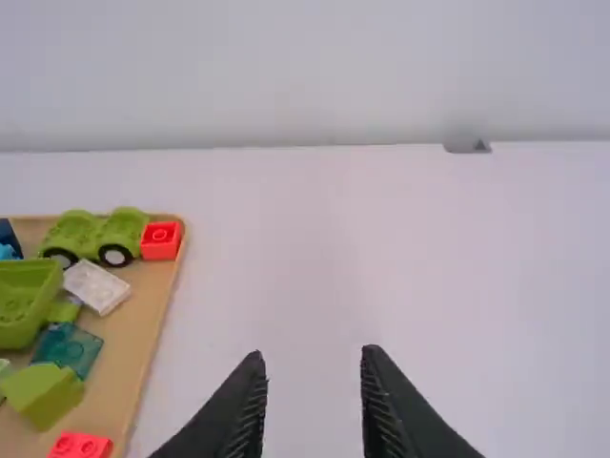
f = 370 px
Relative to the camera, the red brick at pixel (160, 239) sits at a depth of 354 mm.
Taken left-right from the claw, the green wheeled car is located 211 mm to the left.
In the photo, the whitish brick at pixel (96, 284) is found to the left of the gripper.
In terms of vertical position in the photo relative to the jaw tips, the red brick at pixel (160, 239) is further up.
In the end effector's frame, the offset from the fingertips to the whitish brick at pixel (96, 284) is 189 mm to the left, 109 mm down and 199 mm forward.
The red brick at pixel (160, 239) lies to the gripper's left.
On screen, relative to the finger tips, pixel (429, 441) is lower.
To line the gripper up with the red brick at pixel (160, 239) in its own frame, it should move 146 mm to the left and 89 mm down.
